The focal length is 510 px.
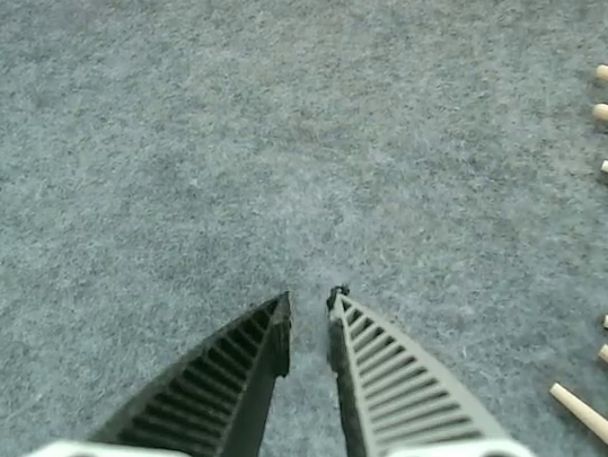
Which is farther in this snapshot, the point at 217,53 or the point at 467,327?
the point at 217,53

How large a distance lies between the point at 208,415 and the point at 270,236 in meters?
0.134

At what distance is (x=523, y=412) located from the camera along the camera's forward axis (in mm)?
166

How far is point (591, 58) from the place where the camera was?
222mm

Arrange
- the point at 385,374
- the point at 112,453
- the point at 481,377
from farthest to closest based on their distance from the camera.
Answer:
1. the point at 481,377
2. the point at 385,374
3. the point at 112,453

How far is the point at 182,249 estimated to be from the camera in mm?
227

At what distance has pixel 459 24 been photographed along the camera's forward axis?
249 mm

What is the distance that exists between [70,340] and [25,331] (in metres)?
0.025

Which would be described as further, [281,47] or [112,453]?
[281,47]

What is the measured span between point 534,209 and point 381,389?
129 mm

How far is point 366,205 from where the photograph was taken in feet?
0.706

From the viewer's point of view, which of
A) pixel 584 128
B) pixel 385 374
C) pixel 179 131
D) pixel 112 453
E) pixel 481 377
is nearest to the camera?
pixel 112 453

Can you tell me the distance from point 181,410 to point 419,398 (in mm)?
43

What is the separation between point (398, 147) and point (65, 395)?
0.570 feet

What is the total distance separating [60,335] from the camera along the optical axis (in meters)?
0.222

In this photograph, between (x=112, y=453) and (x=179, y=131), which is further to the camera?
(x=179, y=131)

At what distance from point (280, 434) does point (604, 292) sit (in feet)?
0.404

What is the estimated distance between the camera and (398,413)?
91 millimetres

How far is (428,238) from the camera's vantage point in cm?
20.2

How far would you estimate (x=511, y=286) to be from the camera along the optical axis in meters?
0.186

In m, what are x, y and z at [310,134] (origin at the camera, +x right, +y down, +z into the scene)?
(0.003, -0.044, 0.239)

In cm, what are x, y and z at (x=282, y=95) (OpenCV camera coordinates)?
(-1.1, -6.7, 25.5)

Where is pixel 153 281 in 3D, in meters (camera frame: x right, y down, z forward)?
(-0.066, 0.023, 0.223)
